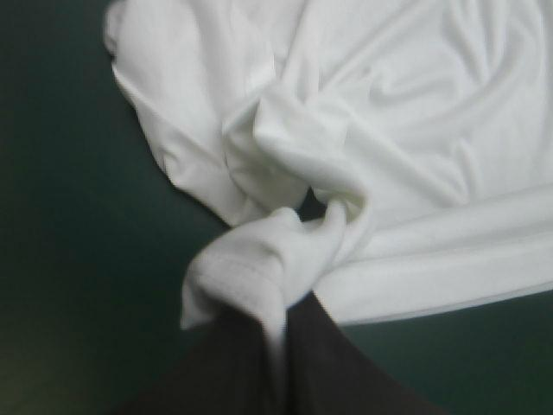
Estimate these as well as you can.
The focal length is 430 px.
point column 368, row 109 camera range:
298mm
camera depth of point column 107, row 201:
270mm
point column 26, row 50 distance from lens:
275mm
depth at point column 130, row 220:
270mm
